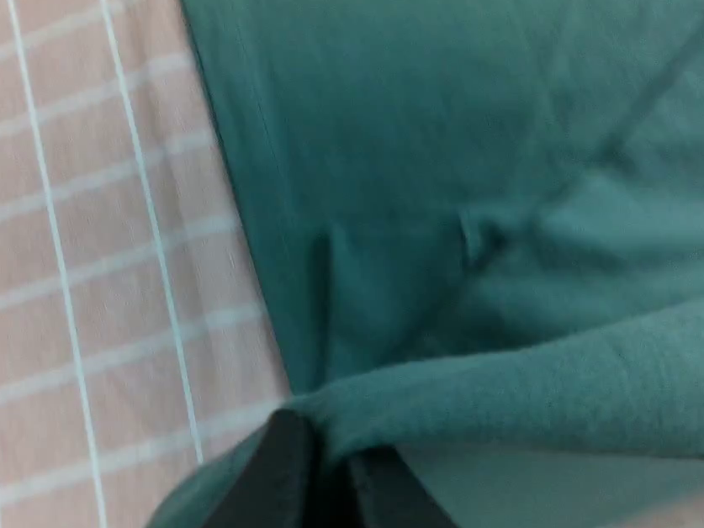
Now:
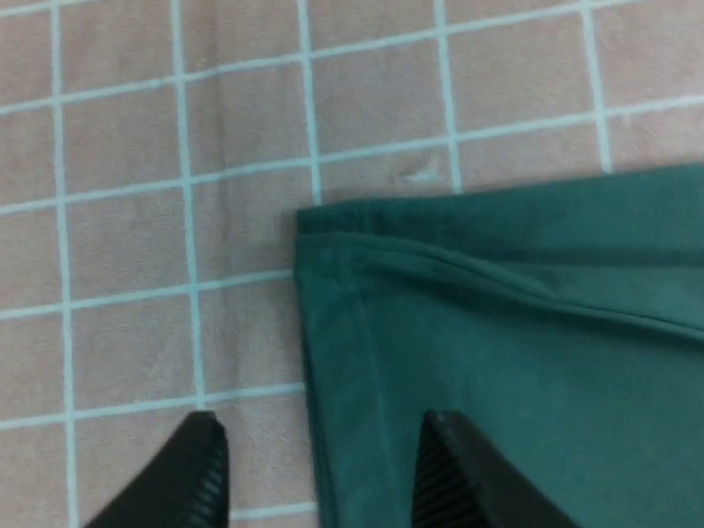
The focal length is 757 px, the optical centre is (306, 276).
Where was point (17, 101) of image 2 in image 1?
out of view
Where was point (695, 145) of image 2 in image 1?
out of view
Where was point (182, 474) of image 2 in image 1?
on the gripper
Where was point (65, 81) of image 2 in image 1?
out of view
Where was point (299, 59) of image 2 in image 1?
out of view
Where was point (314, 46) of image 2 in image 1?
out of view
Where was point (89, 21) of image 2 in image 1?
out of view
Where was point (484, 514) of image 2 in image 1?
on the gripper
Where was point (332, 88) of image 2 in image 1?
out of view
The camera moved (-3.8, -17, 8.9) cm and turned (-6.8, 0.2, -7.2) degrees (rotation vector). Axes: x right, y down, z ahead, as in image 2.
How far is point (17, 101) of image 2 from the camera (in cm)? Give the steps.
Same point in image 1: out of view, so can't triangulate
Depth ≈ 29.0 cm
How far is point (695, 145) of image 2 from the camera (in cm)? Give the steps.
Same point in image 1: out of view, so can't triangulate
Depth ≈ 24.0 cm
